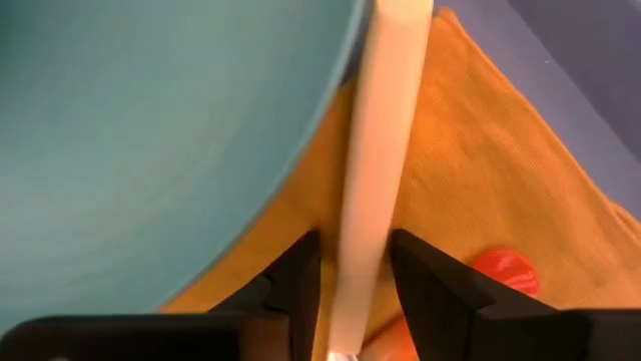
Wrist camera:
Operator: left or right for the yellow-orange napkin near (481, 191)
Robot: right
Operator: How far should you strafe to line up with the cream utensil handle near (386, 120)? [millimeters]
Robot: 8 millimeters to the right
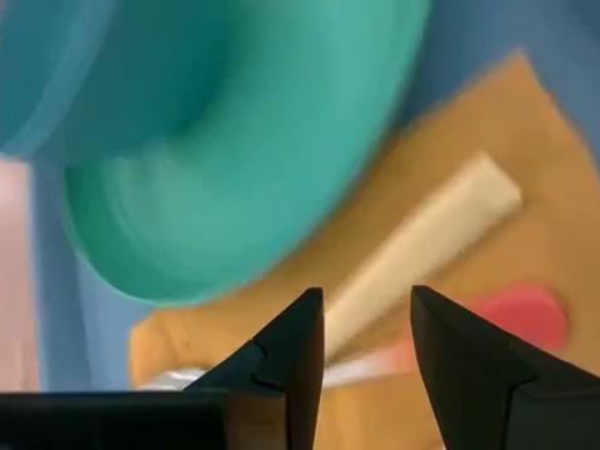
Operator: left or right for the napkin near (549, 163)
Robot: right
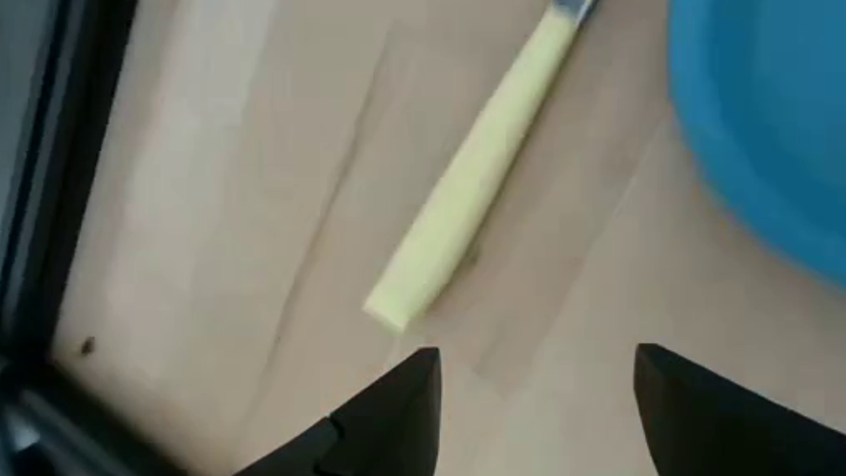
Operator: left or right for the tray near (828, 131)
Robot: right
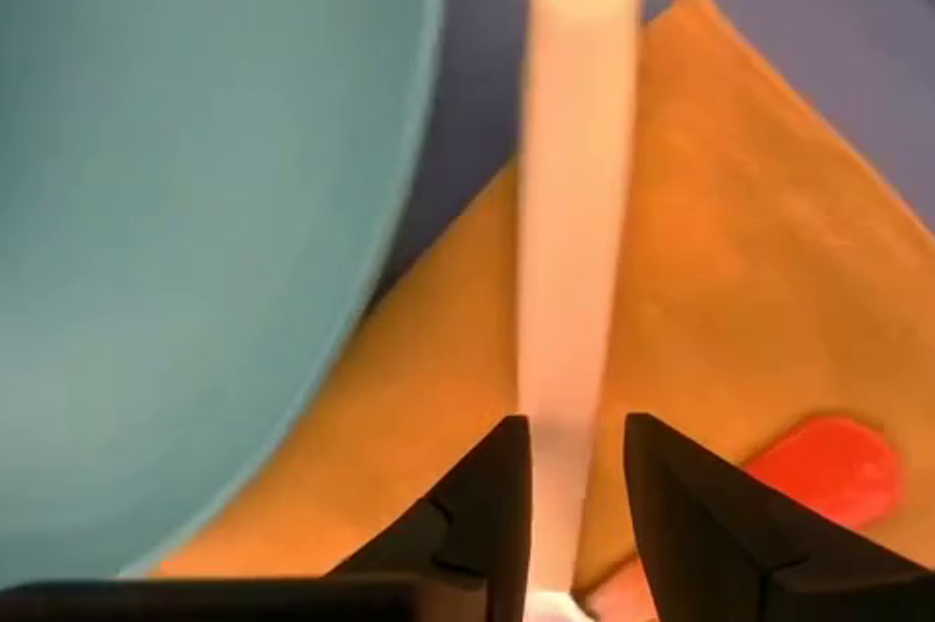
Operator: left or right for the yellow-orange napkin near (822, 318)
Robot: right
